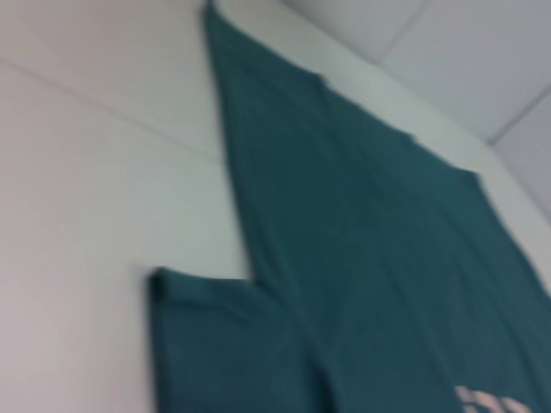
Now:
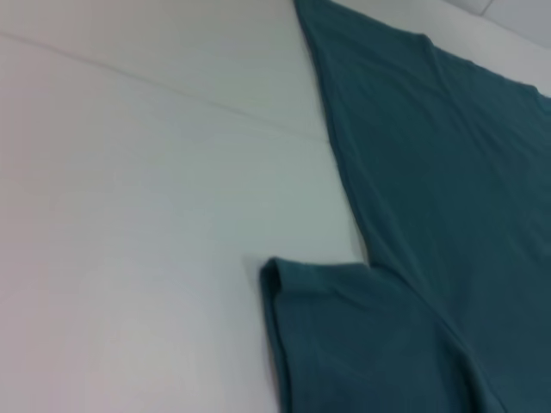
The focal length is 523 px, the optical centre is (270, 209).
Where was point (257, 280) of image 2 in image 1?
[142, 286]
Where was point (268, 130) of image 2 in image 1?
[169, 146]
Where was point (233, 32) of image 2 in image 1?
[143, 46]
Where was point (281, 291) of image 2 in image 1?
[166, 300]
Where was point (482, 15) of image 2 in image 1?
[376, 63]
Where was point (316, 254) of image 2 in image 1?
[204, 268]
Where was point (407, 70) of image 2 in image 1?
[304, 106]
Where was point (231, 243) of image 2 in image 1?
[122, 251]
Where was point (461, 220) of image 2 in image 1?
[337, 247]
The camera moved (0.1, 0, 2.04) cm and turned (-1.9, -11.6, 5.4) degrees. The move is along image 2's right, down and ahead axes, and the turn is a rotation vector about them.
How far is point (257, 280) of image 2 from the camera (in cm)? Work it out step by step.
In image 1: (142, 286)
Lens distortion: small
Corrected for the turn = (142, 286) rotated by (1.9, 11.6, -5.4) degrees = (257, 273)
Parallax in y = 273 - 280 = -7 px, too small to triangulate
Depth by eye: about 25.6 cm
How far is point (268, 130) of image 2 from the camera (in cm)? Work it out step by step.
In image 1: (169, 146)
Lens distortion: small
Corrected for the turn = (169, 146) rotated by (1.9, 11.6, -5.4) degrees = (270, 134)
Parallax in y = 134 - 130 = 4 px, too small to triangulate
Depth by eye: about 36.1 cm
